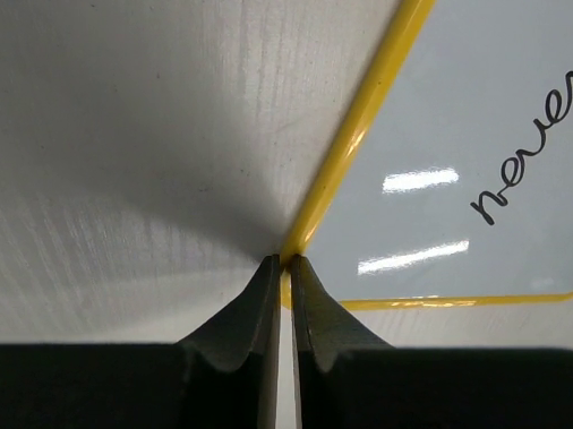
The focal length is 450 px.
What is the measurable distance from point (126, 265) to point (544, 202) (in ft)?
0.522

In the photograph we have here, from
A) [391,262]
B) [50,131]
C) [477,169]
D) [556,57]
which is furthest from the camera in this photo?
[391,262]

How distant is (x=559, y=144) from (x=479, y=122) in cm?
4.3

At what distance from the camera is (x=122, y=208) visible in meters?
0.123

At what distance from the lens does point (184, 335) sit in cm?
16.8

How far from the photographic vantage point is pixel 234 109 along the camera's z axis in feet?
0.373

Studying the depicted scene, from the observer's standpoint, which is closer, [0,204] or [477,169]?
[0,204]

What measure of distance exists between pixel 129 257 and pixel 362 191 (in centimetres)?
7.5

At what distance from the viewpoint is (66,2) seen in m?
0.087

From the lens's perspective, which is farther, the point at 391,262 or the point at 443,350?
the point at 391,262

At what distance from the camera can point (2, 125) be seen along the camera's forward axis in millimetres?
98

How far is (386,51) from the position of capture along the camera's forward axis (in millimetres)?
112

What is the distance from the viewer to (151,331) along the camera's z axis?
0.161m

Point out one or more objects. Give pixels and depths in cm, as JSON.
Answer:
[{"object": "glossy whiteboard", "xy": [492, 70], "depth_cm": 12.2}]

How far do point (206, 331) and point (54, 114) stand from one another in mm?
60

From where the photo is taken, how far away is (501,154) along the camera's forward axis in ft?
0.484

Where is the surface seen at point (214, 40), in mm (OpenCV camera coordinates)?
(-17, -39, 101)

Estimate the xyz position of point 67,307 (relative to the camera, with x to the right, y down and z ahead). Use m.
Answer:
(-0.070, 0.030, 0.141)
